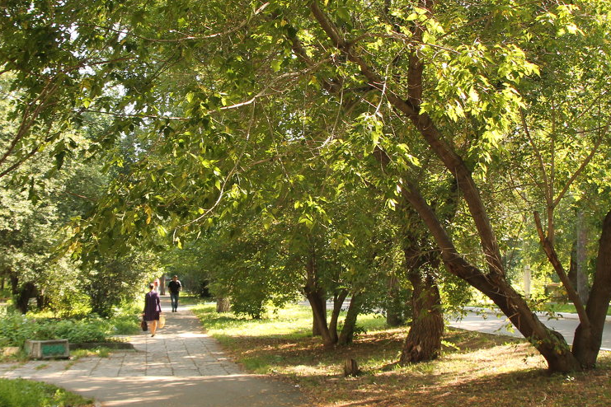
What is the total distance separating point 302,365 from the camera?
14900 millimetres

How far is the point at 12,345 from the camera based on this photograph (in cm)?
1569

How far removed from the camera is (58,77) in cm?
630

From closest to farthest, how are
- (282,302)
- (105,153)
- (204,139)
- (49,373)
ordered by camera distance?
(204,139), (105,153), (49,373), (282,302)

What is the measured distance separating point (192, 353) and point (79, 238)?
11.6 m

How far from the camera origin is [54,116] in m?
7.32

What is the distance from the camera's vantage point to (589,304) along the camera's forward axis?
1102cm

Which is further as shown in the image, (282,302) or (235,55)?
(282,302)

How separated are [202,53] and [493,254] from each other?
511 centimetres

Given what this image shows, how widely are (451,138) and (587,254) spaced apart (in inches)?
628

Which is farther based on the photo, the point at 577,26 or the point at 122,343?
the point at 122,343

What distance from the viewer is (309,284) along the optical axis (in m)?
16.6

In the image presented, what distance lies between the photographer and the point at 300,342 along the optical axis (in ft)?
64.5

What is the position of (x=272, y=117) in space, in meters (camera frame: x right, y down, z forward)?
(-0.43, -1.10, 8.66)

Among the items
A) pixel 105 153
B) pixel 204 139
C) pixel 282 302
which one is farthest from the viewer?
pixel 282 302

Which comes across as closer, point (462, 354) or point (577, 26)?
point (577, 26)

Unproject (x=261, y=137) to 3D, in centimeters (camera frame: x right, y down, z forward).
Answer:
(-50, -76, 775)

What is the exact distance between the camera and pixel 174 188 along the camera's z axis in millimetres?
6589

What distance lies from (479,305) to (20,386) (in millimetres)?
7400

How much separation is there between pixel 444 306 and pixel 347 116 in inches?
190

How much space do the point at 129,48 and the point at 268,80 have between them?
2.26 m

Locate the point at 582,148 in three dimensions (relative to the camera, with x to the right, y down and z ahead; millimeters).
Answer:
(4531, -906, 11714)

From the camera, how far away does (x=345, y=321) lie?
59.9 ft
